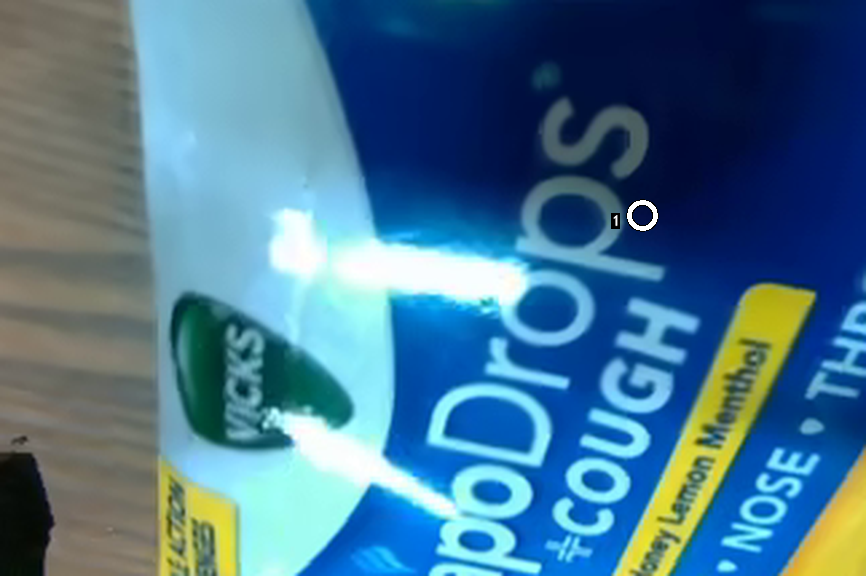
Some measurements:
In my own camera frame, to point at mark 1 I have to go up.
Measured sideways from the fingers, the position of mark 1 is 15 mm right.
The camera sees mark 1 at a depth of 68 mm.
